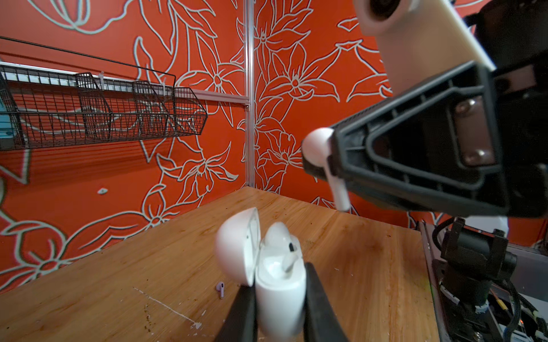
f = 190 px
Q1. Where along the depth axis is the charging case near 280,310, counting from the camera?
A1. 6.8cm

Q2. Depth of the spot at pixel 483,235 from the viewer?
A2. 32.3cm

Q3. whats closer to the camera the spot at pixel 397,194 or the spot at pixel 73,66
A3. The spot at pixel 397,194

